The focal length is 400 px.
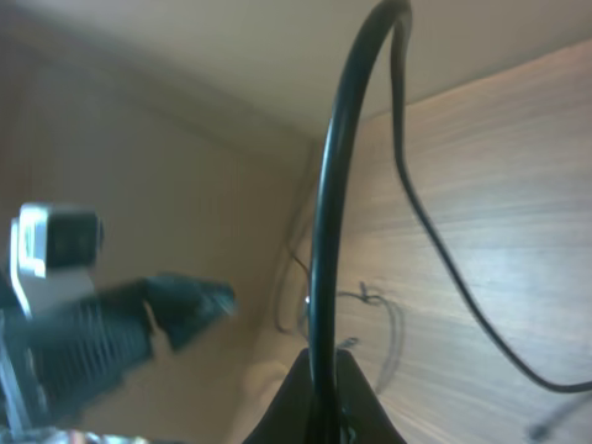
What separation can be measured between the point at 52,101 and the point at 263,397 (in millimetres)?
742

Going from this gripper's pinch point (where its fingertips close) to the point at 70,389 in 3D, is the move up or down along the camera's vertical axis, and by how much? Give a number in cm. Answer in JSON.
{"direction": "down", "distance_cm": 5.3}

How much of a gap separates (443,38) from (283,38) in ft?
0.880

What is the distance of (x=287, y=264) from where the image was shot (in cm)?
96.4

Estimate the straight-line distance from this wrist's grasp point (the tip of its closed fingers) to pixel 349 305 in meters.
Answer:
0.638

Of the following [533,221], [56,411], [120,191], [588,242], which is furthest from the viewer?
[120,191]

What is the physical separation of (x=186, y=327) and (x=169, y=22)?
61.0 cm

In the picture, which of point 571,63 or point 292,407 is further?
point 571,63

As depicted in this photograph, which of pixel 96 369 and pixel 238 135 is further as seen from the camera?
pixel 238 135

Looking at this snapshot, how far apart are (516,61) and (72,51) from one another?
0.826 meters

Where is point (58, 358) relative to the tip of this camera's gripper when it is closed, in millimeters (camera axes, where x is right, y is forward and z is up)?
(-132, 125, -37)

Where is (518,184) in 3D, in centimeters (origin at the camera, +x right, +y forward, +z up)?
(28.9, 49.5, 4.9)

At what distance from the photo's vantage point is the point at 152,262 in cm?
89.5

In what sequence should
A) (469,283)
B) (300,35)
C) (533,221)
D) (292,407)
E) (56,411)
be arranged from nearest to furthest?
(292,407)
(56,411)
(533,221)
(469,283)
(300,35)

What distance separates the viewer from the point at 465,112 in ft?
2.019

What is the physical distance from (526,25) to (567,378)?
1.413 feet

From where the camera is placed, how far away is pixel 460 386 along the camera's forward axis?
0.478m

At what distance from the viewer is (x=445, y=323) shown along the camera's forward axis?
0.526 m

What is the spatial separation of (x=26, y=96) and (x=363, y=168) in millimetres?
667

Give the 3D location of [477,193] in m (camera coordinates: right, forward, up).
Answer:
(0.258, 0.546, 0.041)

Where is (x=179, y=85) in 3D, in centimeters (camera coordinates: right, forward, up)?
(-26.1, 92.4, 30.8)

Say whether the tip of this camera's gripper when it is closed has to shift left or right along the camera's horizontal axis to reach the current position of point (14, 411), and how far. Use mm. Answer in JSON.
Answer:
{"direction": "left", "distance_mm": 151}

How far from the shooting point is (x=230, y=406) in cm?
95.2

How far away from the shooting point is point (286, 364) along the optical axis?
0.830 m

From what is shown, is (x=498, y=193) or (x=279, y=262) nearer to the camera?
(x=498, y=193)

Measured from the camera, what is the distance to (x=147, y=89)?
895 millimetres

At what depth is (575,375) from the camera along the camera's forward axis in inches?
14.72
